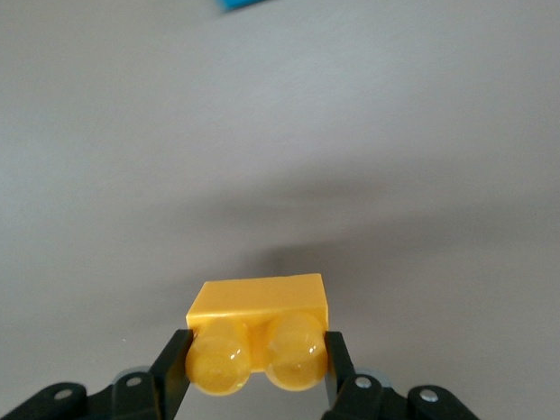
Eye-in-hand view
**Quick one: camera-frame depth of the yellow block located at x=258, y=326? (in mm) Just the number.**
154

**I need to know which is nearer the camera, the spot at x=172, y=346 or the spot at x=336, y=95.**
spot at x=172, y=346

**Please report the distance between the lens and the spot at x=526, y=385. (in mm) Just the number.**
316

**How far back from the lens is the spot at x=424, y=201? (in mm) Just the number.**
284

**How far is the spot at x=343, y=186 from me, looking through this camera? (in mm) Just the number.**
285

